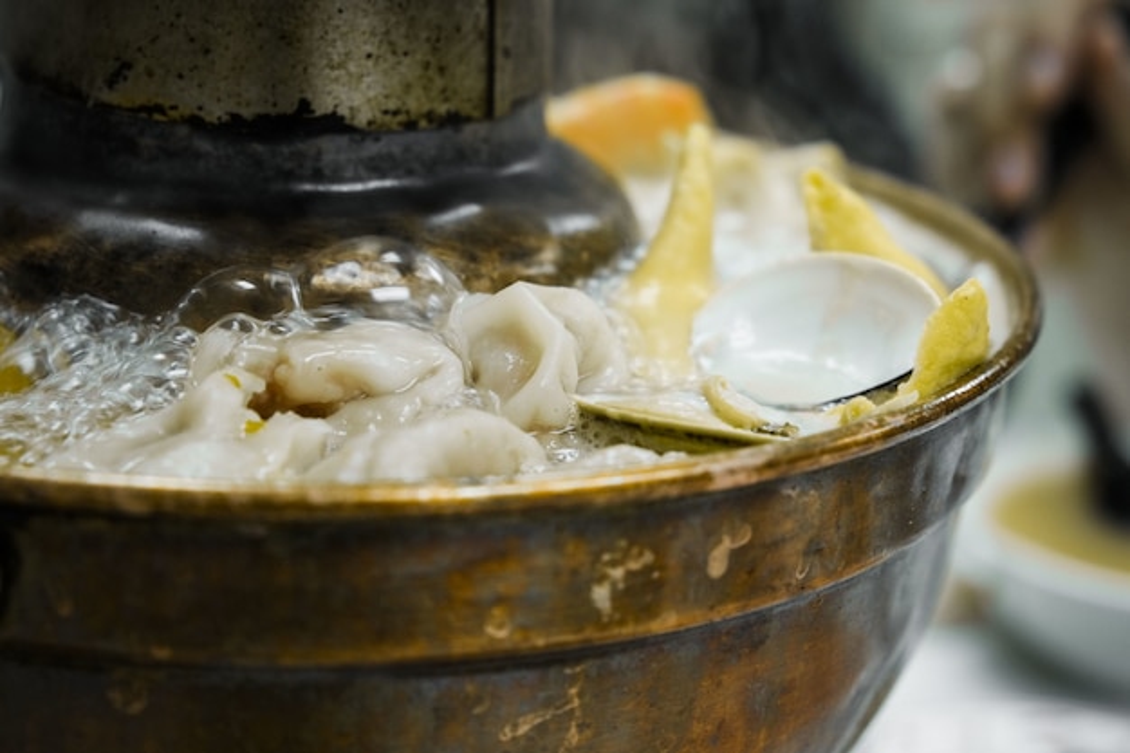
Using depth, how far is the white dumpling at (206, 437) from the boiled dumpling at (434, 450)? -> 3.9 centimetres
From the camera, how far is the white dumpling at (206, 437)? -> 35.6 centimetres
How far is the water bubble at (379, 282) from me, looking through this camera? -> 40.5 centimetres
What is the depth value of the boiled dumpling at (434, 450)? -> 35.4 centimetres
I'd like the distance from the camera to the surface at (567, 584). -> 33.9 centimetres
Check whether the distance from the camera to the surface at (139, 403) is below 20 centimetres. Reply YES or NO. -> NO
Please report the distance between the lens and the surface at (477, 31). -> 42.4 centimetres
